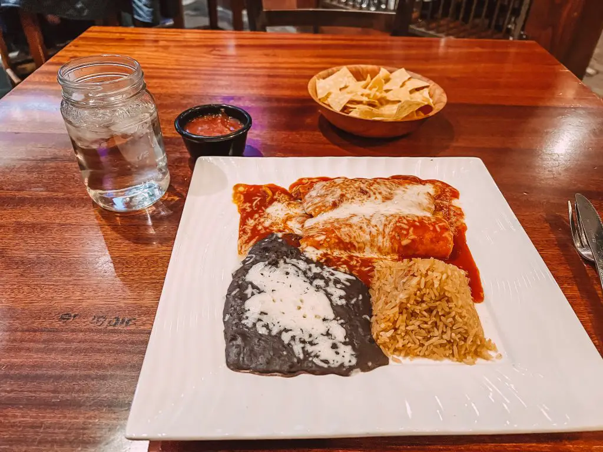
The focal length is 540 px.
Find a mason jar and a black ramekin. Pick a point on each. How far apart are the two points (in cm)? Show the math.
Mason jar: pixel (114, 130), depth: about 45.1 cm
Black ramekin: pixel (214, 142), depth: about 51.3 cm
Offset across the image: about 7.3 cm
Depth offset = 51.3 - 45.1 = 6.2 cm
Distance = sqrt(offset across the image^2 + depth offset^2) = sqrt(7.3^2 + 6.2^2) = 9.6 cm
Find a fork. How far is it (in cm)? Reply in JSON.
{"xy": [579, 234], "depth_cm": 47.0}
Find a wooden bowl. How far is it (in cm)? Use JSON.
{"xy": [375, 123], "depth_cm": 55.4}
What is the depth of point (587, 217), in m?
0.471
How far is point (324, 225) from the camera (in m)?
0.455
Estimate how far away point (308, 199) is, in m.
0.480
